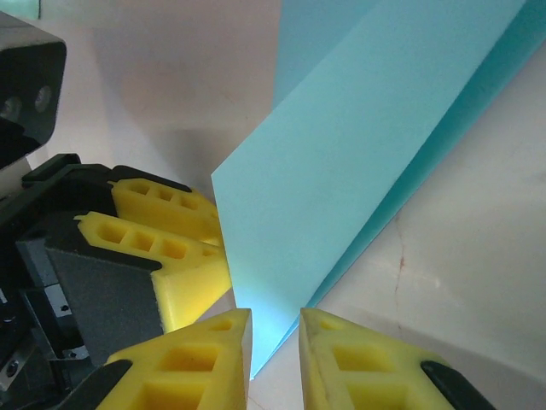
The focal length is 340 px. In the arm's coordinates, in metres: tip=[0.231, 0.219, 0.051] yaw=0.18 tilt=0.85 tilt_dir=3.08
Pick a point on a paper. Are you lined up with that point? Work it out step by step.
Paper: at (299, 191)
Spot straight below the gripper: (360, 277)
Gap right in the image ~ -0.021 m
Gap up in the image ~ 0.029 m
Image right, in the arm's axes = (cos(yaw), sin(yaw)) = (cos(0.18), sin(0.18)) = (0.984, 0.179)
Image up, in the arm's axes = (-sin(yaw), cos(yaw)) = (-0.179, 0.984)
Move = gap right * image right + gap up * image up = -0.021 * (0.984, 0.179) + 0.029 * (-0.179, 0.984) = (-0.026, 0.025) m
Target = tip + move = (0.231, 0.219) + (-0.026, 0.025) = (0.205, 0.244) m
Distance to move = sqrt((-0.026)**2 + 0.025**2) = 0.036 m
Lined up (within 0.02 m)? 0.036 >= 0.02, so no
